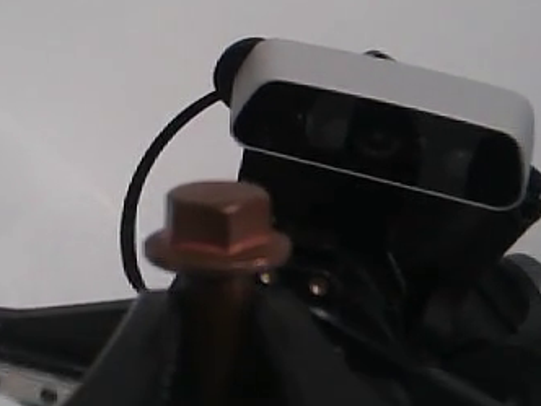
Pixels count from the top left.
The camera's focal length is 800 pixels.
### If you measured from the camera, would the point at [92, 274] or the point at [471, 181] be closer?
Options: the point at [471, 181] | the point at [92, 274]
the point at [471, 181]

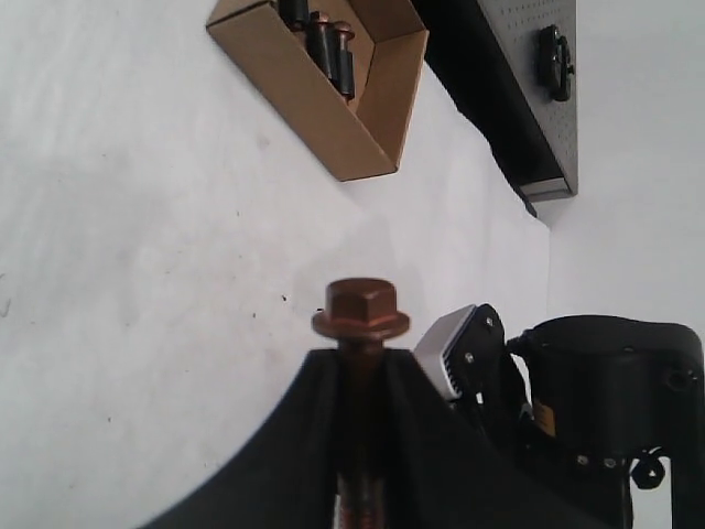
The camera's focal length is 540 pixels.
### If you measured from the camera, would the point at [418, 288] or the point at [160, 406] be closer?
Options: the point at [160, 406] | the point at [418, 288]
the point at [160, 406]

